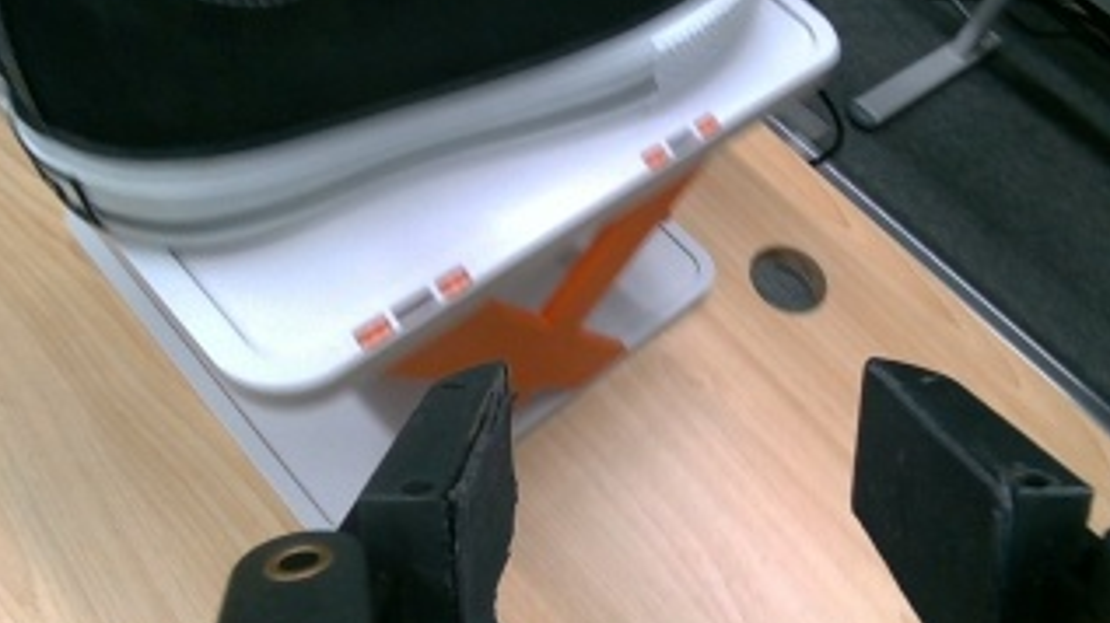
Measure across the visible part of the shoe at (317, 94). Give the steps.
Actual span ≈ 18.4 cm
Edges: (12, 94), (667, 94)
Span in pixels = 667 − 12 = 655 px
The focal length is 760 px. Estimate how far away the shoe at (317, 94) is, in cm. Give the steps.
Distance from the camera = focal length × actual span / span in pixels = 760 × 18.4 / 655 = 21.3 cm
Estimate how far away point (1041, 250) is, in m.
1.472
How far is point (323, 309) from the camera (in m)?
0.203
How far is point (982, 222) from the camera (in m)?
1.476
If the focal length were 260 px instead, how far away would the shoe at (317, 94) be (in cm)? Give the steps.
Distance from the camera = focal length × actual span / span in pixels = 260 × 18.4 / 655 = 7.3 cm
